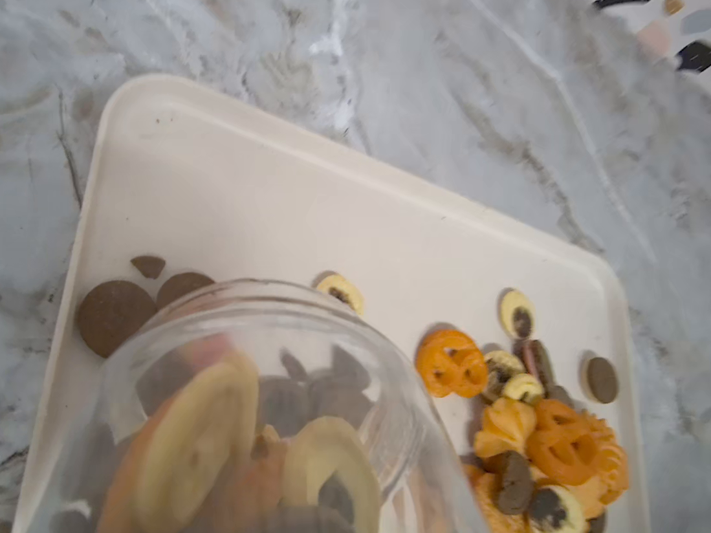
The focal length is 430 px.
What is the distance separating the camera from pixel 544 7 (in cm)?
45.7

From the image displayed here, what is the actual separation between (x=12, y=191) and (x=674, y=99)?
647 mm

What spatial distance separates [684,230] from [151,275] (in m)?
0.53

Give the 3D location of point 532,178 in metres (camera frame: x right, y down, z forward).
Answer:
(0.131, -0.061, 0.378)

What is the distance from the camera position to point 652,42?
24.05 inches

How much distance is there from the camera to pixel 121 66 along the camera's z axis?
0.640 feet

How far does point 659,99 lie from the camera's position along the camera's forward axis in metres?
0.55

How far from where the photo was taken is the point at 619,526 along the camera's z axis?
327 millimetres

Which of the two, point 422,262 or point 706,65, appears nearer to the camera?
point 422,262

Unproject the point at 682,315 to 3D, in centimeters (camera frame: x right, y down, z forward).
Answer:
(29.4, 4.6, 46.9)

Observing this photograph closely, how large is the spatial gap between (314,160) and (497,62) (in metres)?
0.22

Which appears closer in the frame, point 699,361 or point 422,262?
point 422,262

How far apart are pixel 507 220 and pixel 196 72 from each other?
0.22 metres

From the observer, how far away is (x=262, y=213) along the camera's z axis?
0.713ft

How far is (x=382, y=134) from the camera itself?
0.29 meters

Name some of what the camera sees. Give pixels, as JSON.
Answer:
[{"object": "clear jar", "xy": [260, 444]}]

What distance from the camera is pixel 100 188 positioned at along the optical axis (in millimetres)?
170
